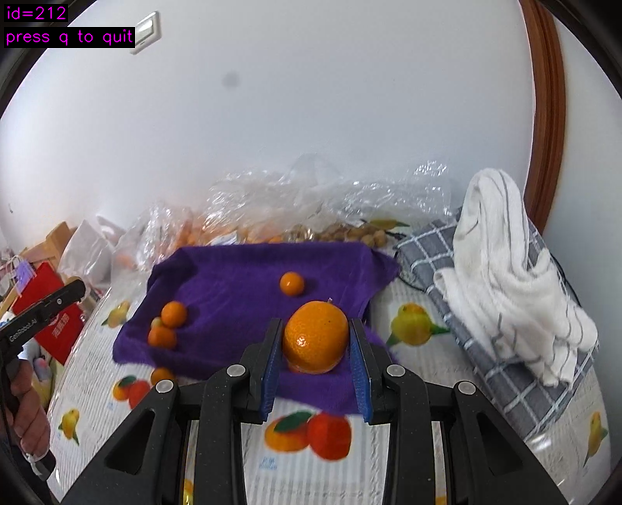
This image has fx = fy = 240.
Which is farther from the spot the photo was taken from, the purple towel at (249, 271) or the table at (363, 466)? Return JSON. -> {"estimate": "purple towel"}
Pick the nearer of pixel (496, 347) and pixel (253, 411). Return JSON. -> {"estimate": "pixel (253, 411)"}
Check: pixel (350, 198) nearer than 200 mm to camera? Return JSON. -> {"estimate": false}
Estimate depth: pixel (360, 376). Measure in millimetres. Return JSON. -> {"estimate_mm": 79}
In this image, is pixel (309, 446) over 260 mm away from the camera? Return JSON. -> {"estimate": false}
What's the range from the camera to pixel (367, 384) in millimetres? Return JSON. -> {"estimate_mm": 70}
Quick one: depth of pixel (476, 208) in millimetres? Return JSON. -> {"estimate_mm": 283}
